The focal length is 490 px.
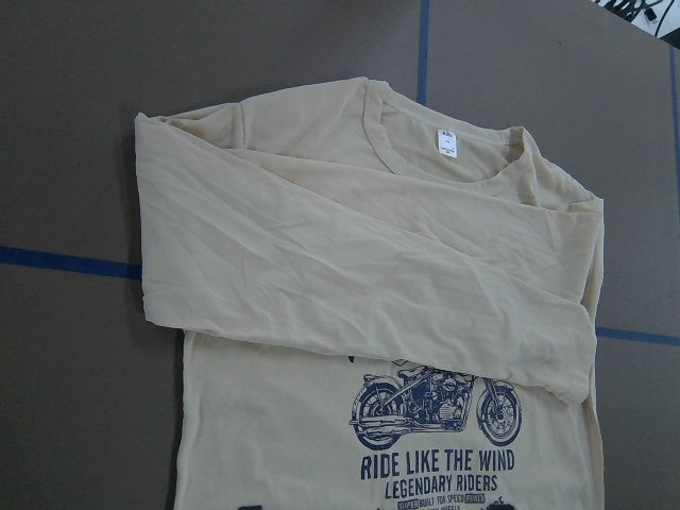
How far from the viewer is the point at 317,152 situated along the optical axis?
0.399 metres

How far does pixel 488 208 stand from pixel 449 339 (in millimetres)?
134

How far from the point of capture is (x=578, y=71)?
574mm

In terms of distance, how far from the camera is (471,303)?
1.451 ft

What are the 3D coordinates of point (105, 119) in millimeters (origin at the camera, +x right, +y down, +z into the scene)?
(-159, -94, 334)

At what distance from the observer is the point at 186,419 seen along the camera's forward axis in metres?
0.326

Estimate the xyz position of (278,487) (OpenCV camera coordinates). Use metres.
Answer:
(-0.043, 0.160, 0.344)

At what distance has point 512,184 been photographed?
0.490 m

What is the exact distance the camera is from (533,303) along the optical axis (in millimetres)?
469

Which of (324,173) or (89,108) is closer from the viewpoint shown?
(89,108)

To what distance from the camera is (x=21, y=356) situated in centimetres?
29.1

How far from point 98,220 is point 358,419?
23.4 centimetres

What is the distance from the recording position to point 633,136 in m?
0.603

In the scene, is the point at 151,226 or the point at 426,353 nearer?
the point at 151,226

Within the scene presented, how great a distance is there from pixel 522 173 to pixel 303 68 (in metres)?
0.238

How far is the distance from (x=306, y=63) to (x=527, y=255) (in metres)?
0.275

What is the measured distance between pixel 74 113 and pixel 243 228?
0.133 meters

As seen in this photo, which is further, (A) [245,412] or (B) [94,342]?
(A) [245,412]

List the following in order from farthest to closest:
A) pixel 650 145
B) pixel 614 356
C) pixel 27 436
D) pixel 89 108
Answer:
pixel 650 145, pixel 614 356, pixel 89 108, pixel 27 436

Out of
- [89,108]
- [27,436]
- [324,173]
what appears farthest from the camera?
[324,173]

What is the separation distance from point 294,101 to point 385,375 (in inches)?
9.05

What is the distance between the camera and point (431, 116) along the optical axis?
0.460 m

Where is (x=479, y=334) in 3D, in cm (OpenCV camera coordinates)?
(12.4, 6.8, 43.9)
